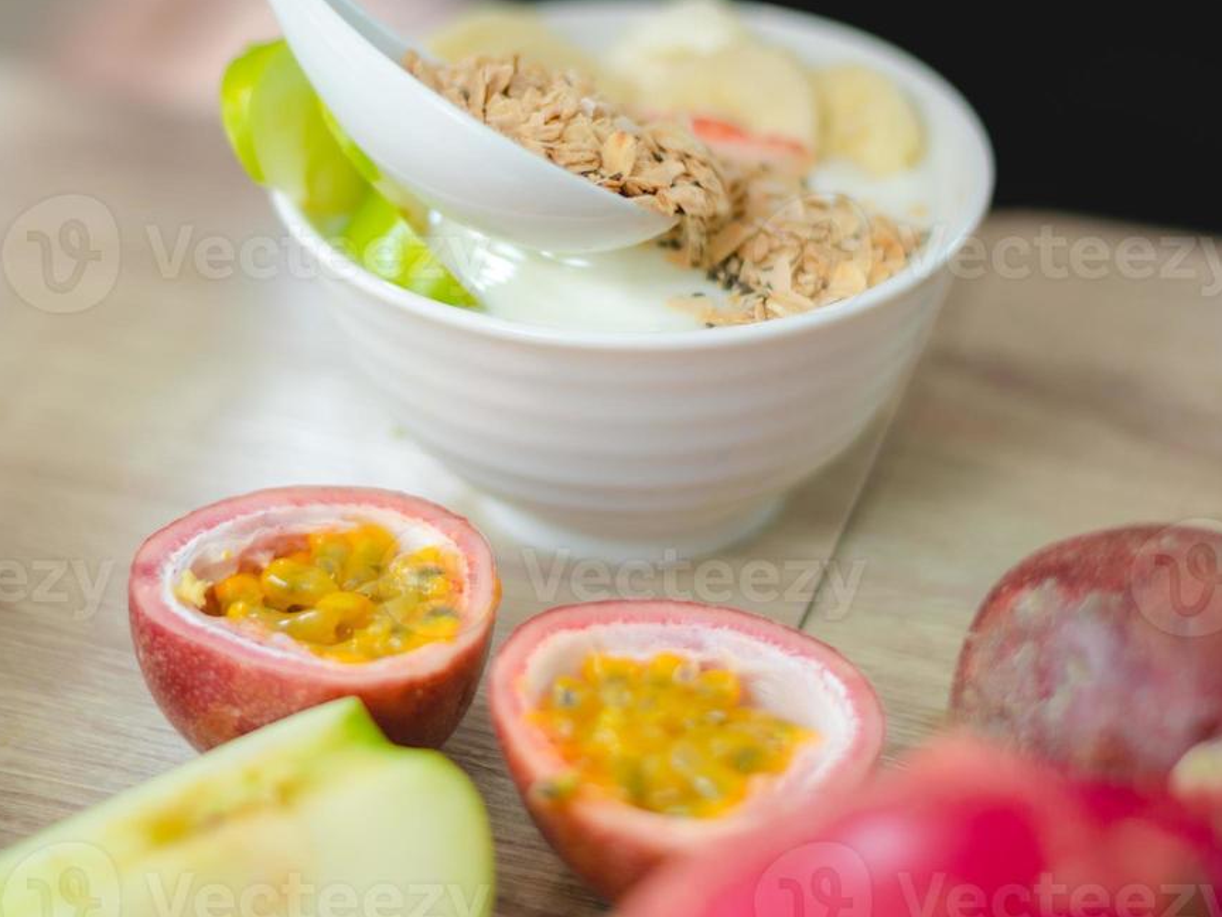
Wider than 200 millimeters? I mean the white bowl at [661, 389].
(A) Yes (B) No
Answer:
(B)
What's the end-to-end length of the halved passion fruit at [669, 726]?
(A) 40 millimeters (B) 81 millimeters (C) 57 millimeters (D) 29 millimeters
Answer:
(C)
